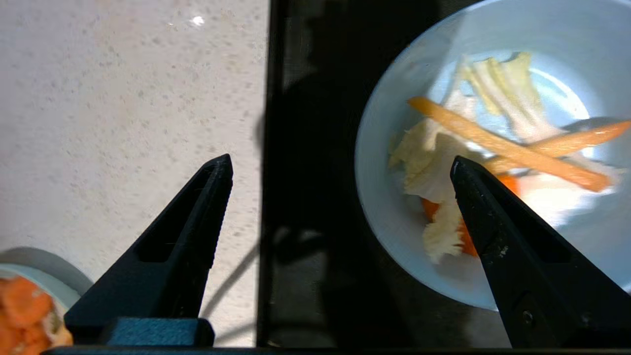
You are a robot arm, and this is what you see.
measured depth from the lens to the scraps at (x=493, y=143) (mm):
146
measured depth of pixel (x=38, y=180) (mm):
262
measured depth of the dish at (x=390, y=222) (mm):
144
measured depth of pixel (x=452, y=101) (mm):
149
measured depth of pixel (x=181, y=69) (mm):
211
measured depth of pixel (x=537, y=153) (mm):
141
